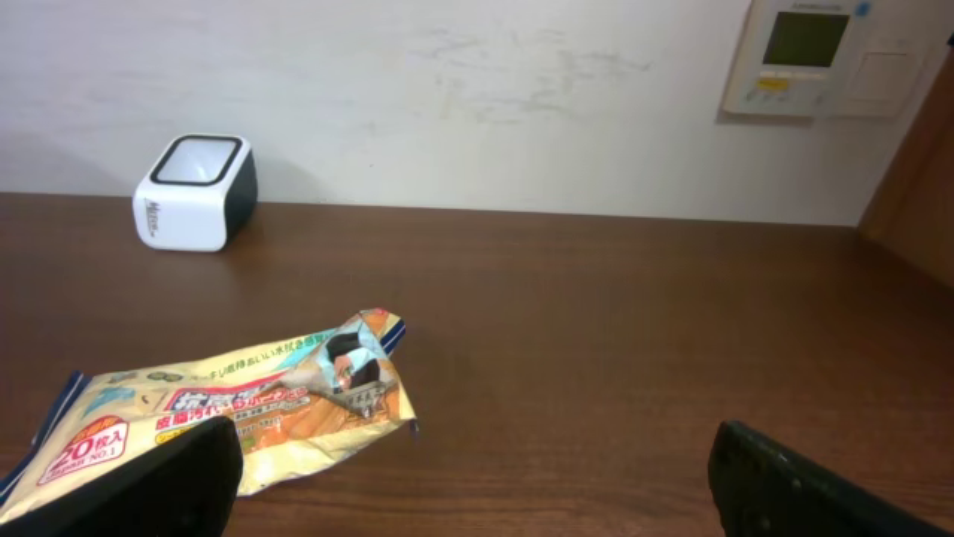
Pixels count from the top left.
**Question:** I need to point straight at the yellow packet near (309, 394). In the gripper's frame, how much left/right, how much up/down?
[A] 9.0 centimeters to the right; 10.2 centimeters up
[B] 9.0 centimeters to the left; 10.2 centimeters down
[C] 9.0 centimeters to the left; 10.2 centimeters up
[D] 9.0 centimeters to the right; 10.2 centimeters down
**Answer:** B

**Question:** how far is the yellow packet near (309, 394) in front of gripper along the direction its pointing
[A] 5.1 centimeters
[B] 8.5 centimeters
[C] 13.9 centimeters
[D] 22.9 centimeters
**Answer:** C

